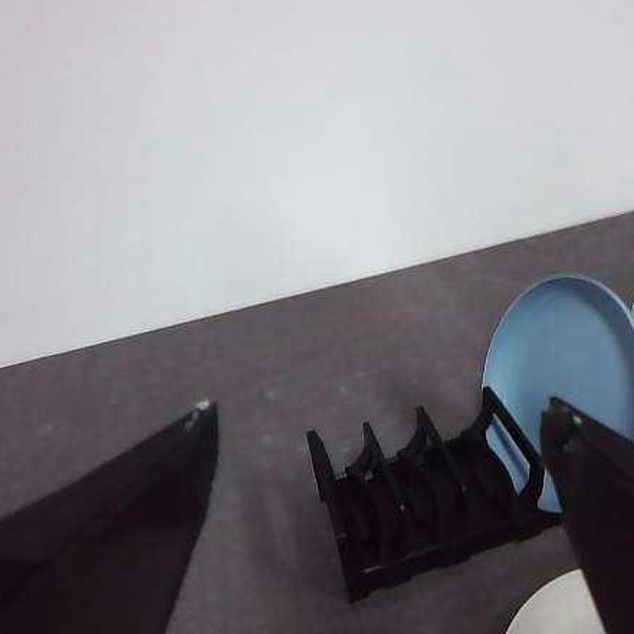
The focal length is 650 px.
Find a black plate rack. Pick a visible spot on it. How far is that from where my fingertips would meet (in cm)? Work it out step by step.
Where the fingertips would meet: pixel (381, 421), depth ≈ 13.3 cm
Black plate rack: pixel (414, 511), depth ≈ 57.5 cm
Ahead = object depth - fingertip depth = 57.5 - 13.3 = 44.2 cm
Right of the fingertips ≈ 2.9 cm
Down from the fingertips ≈ 16.8 cm
Distance = √(ahead² + right² + down²) = √(44.2² + 2.9² + 16.8²) = 47.4 cm
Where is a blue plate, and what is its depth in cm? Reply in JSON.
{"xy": [567, 342], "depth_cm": 59.1}
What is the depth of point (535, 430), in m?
0.61
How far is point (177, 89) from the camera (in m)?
0.77
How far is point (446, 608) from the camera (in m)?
0.51
